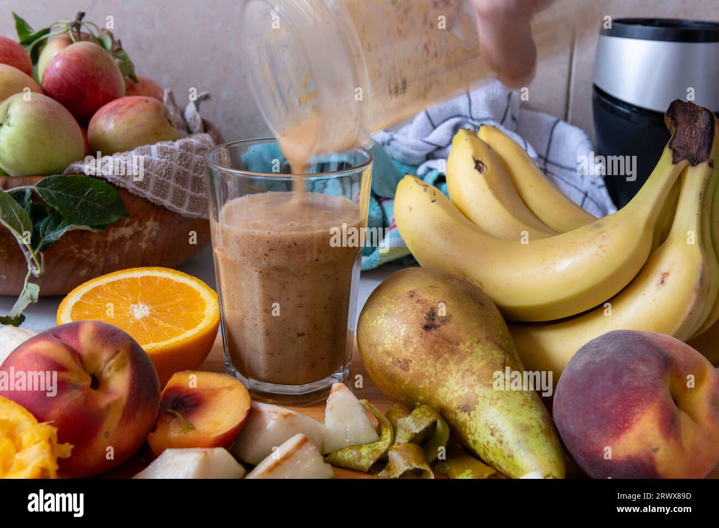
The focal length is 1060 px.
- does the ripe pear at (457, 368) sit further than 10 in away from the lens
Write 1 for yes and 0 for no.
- 1
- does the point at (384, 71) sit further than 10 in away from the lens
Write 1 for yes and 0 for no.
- 1
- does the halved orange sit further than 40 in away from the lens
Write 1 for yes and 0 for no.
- 0
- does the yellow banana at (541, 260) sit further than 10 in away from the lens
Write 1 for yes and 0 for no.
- 1
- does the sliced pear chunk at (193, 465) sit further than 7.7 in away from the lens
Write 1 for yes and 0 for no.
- 1
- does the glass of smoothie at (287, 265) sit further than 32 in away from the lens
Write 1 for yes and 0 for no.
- 0
